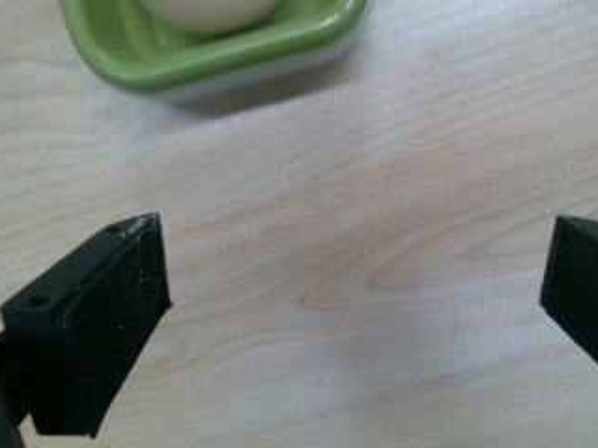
Depth ordering question: the spot at pixel (284, 47) in front of the spot at pixel (270, 135) relative to the camera? (Y/N)
Answer: Y.
Find which of the spot at pixel (290, 385) and the spot at pixel (365, 23) lies farther from the camera.
Answer: The spot at pixel (290, 385).
Distance, the spot at pixel (284, 47) to the spot at pixel (270, 135)?
Answer: 0.04 m.
So how far away from us is the spot at pixel (326, 400) in this picture?
Answer: 0.17 m.
I'm wondering how far the spot at pixel (326, 400) is from the spot at pixel (6, 19).
Answer: 0.20 m.
How far are the spot at pixel (290, 385) and the spot at pixel (516, 271) from each other?
Answer: 0.10 m.
How far off is the spot at pixel (516, 271) from whoever took this picture?
Answer: 0.16 m.
